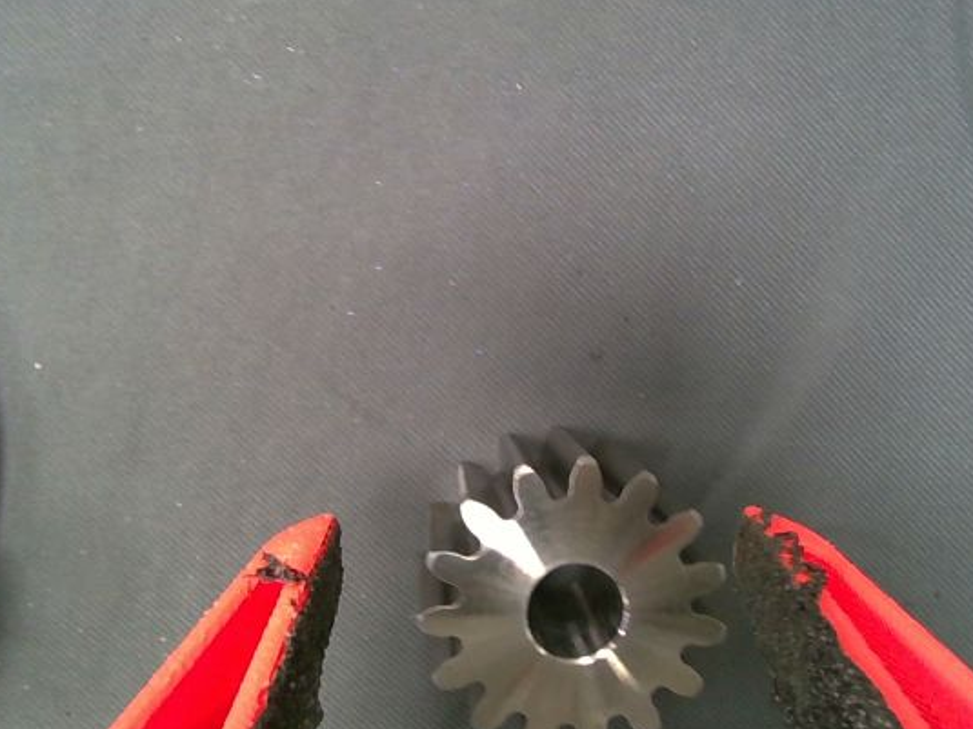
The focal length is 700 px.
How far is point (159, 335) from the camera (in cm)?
13.5
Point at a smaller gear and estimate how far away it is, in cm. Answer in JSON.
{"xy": [571, 620], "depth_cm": 11.8}
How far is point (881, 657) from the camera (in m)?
0.069
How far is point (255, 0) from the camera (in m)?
0.132
